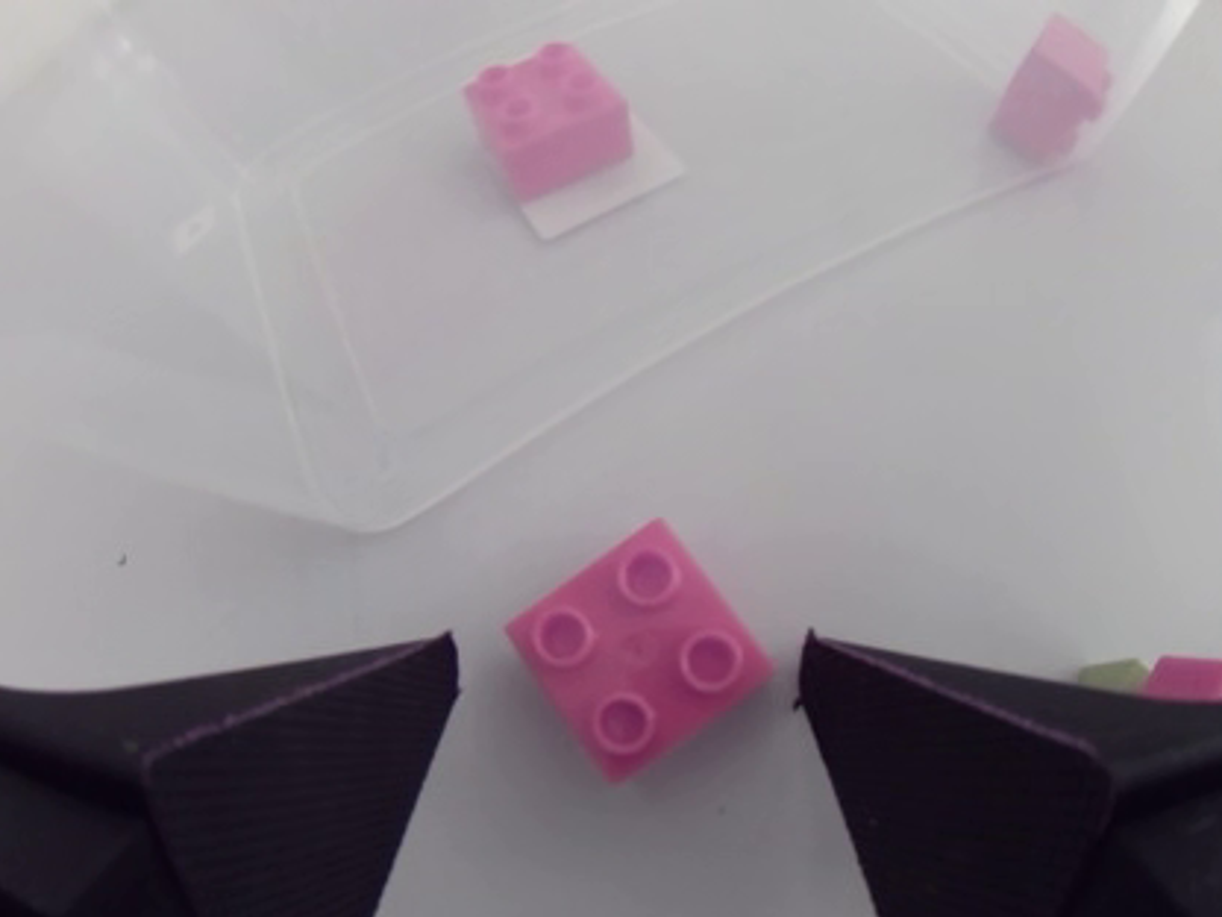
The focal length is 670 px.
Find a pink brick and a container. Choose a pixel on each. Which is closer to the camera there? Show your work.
Pink brick: at (638, 639), depth ≈ 9.8 cm
Container: at (304, 295), depth ≈ 15.3 cm
Comparison: 9.8 < 15.3
Answer: pink brick
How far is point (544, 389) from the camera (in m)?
0.14
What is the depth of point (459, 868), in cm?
10.8
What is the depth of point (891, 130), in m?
0.15
